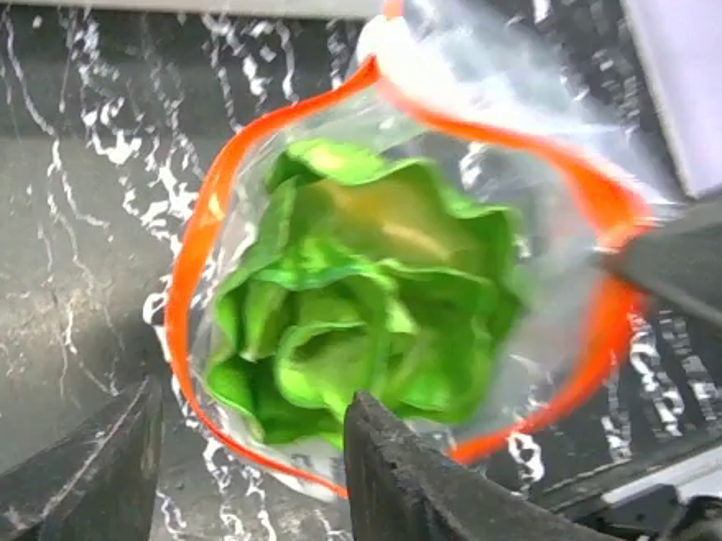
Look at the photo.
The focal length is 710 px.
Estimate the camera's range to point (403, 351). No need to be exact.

231 millimeters

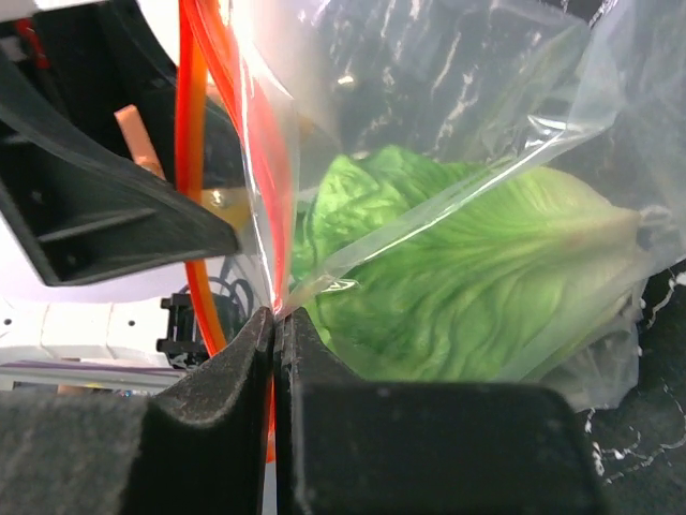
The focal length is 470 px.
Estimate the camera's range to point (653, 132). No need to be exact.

250 millimeters

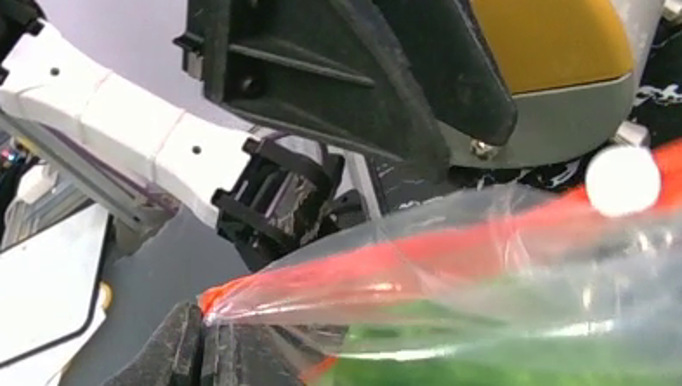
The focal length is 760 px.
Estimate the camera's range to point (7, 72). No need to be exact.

519 millimeters

